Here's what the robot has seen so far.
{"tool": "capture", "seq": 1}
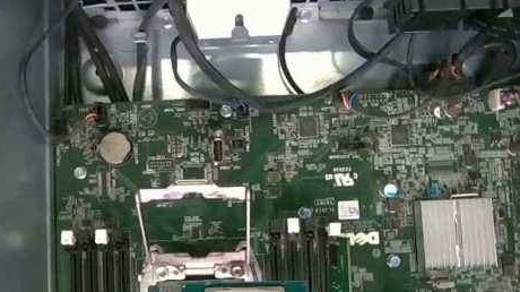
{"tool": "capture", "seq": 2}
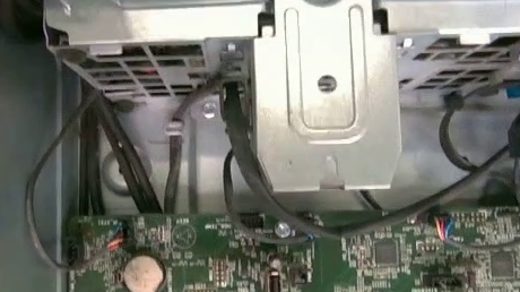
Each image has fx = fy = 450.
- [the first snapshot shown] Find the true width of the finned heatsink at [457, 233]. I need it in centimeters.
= 4.7
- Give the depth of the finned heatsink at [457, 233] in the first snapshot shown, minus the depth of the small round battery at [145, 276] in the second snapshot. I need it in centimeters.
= 4.5
